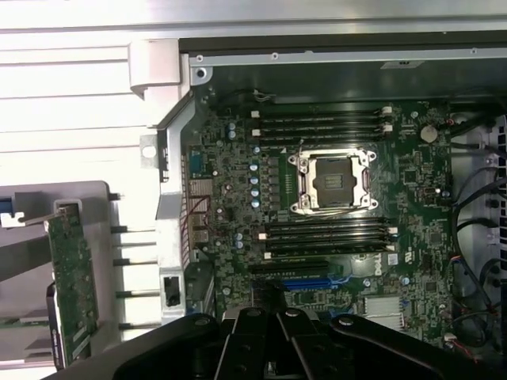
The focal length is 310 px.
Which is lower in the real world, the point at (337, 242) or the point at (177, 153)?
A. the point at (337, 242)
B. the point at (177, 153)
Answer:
A
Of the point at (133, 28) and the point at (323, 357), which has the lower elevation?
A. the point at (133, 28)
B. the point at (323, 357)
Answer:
A
